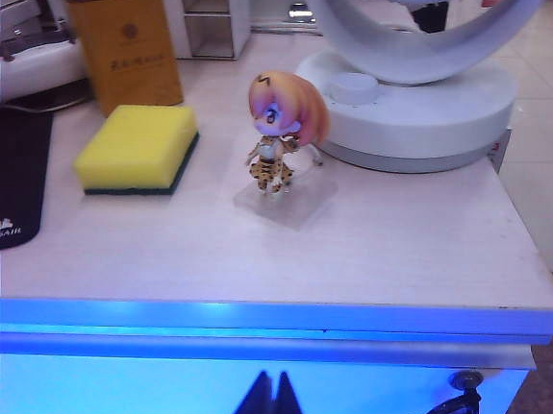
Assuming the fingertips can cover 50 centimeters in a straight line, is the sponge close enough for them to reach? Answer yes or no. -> yes
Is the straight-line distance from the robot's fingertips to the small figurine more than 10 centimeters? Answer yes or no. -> yes
